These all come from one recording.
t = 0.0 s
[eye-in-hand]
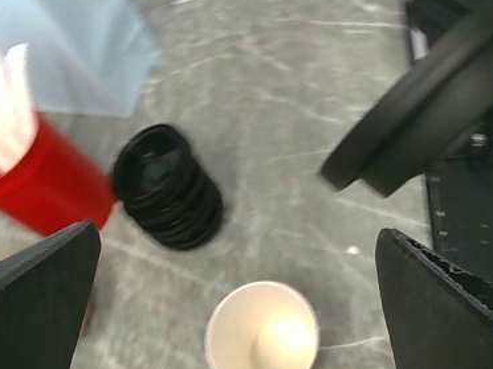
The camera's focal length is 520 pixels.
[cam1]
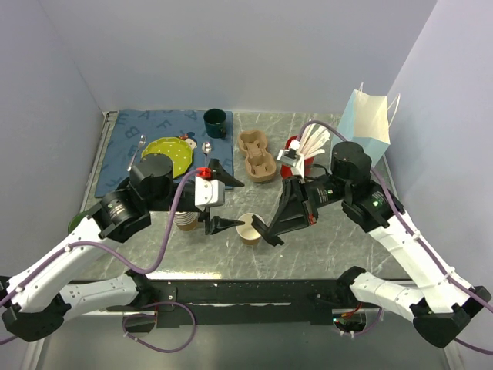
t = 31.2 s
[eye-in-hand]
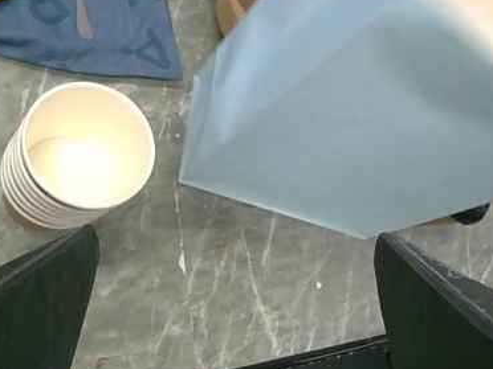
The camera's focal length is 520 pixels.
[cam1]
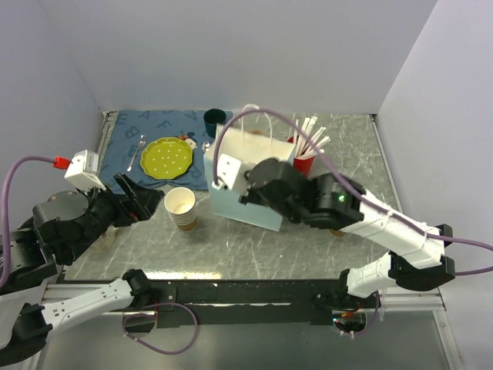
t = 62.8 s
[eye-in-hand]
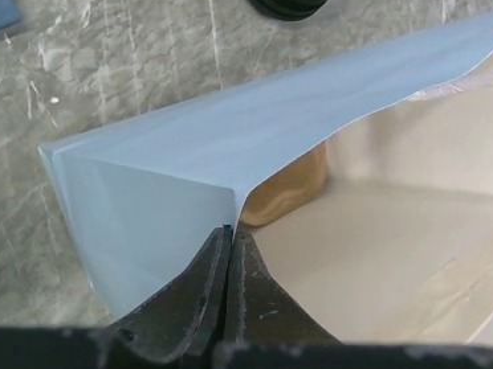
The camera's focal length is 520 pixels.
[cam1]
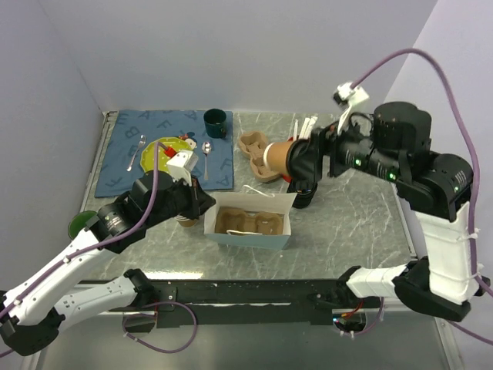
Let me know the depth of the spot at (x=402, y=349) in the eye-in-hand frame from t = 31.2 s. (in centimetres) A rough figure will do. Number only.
12
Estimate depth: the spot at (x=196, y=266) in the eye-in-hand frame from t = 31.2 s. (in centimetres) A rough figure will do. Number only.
55
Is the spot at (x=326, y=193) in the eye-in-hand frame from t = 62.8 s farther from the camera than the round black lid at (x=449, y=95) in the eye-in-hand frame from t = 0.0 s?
yep
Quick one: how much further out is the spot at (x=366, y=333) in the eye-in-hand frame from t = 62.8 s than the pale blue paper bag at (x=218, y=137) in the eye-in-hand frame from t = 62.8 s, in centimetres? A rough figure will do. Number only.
6
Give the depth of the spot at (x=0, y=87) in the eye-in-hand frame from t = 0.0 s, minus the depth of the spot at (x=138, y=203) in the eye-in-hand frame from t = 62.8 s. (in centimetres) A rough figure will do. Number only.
28
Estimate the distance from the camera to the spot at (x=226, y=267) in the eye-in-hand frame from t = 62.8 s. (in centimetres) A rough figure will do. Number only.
11
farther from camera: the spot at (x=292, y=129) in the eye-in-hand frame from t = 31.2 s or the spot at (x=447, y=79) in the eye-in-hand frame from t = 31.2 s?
spot at (x=292, y=129) in the eye-in-hand frame from t = 31.2 s
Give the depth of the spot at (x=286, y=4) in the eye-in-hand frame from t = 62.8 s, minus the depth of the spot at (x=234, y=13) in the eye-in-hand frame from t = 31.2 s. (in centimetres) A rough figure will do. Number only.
-12
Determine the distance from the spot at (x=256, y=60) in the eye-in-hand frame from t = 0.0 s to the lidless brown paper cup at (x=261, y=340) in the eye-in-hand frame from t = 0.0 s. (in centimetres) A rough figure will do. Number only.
35
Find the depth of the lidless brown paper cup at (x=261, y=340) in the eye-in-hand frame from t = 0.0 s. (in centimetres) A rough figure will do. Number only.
48
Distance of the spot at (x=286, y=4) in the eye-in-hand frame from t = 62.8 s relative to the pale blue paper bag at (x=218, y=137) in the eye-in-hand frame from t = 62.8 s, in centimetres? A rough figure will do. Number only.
30
